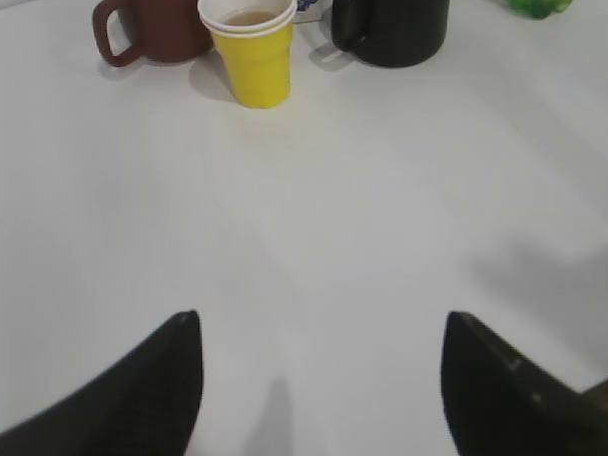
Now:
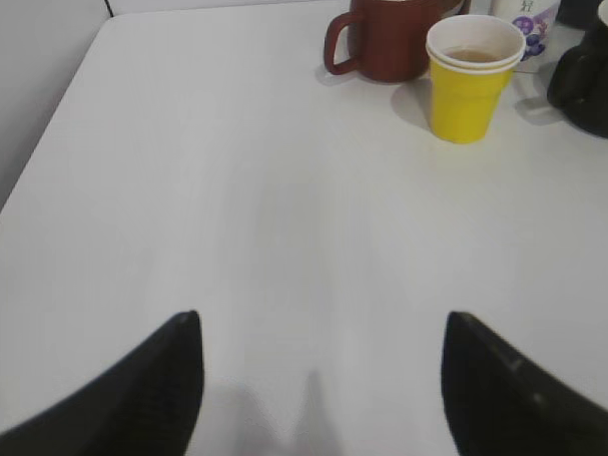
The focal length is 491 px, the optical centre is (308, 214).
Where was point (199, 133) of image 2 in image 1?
out of view
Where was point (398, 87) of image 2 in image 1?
[192, 64]
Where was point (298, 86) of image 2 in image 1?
[83, 88]
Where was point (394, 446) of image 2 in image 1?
[286, 429]
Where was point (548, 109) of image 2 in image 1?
[339, 53]
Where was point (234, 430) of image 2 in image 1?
out of view
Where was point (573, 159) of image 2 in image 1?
[372, 96]
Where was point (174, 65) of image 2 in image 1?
out of view
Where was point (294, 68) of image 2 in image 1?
[73, 69]
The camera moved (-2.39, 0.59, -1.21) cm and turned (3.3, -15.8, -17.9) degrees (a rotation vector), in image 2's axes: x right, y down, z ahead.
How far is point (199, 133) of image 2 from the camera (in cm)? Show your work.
Match in image 1: out of view, so can't triangulate
Estimated depth ≈ 45.1 cm
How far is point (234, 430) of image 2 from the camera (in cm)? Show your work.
Match in image 1: out of view, so can't triangulate
Estimated depth ≈ 27.4 cm
